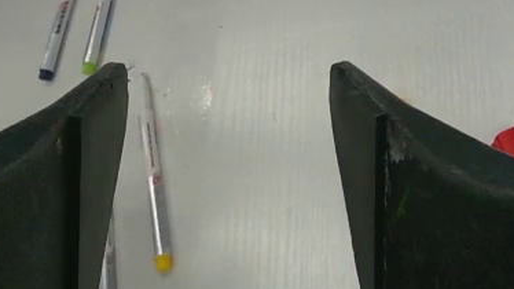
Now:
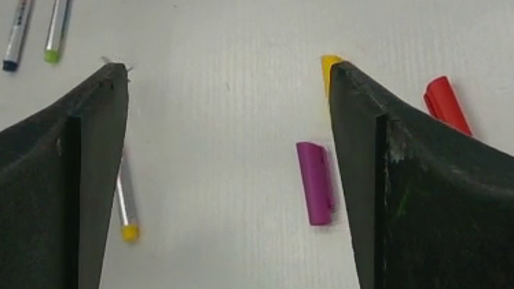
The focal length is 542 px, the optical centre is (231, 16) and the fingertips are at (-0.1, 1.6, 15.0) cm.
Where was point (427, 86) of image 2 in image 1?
[496, 135]
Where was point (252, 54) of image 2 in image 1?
[301, 83]
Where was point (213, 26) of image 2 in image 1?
[260, 51]
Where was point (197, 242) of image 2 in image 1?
[232, 274]
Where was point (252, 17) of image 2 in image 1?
[302, 43]
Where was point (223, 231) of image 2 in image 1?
[262, 269]
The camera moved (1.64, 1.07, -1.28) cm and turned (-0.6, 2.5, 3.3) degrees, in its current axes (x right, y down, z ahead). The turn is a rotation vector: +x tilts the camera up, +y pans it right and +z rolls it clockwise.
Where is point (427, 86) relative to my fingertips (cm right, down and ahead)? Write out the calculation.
In image 1: (496, 135)
Lens distortion: small
Without the rotation = (496, 135) rotated by (0.6, -2.5, -3.3) degrees = (473, 112)
Disparity in x = 473 - 427 = 46 px
Pixels from centre = 473 - 231 = 242 px
Depth = (focal length * move right - pixels from centre * move ahead) / disparity = (542 * 1.64 - 242 * (-1.28)) / 46 = (888.88 - (-309.76)) / 46 = 1198.64 / 46 = 26.1 cm
Right of the camera = (x - centre x) * depth / focal length = (427 - 231) * 26.1 / 542 = 9.4 cm
Down from the camera = (y - centre y) * depth / focal length = (86 - 16) * 26.1 / 542 = 3.4 cm
From the fingertips = (right, down, depth) - fingertips = (9.4, 3.4, 26.1) - (-0.1, 1.6, 15.0) = (9.5, 1.8, 11.1) cm
Between the fingers? no
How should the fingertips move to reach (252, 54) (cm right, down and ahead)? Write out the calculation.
In image 1: (301, 83)
Lens distortion: small
Without the rotation = (301, 83) rotated by (0.6, -2.5, -3.3) degrees = (281, 74)
Disparity in x = 281 - 252 = 29 px
Pixels from centre = 281 - 231 = 50 px
Depth = (focal length * move right - pixels from centre * move ahead) / disparity = (542 * 1.64 - 50 * (-1.28)) / 29 = (888.88 - (-64)) / 29 = 952.88 / 29 = 32.9 cm
Right of the camera = (x - centre x) * depth / focal length = (252 - 231) * 32.9 / 542 = 1.3 cm
Down from the camera = (y - centre y) * depth / focal length = (54 - 16) * 32.9 / 542 = 2.3 cm
From the fingertips = (right, down, depth) - fingertips = (1.3, 2.3, 32.9) - (-0.1, 1.6, 15.0) = (1.4, 0.7, 17.9) cm
Between the fingers? no
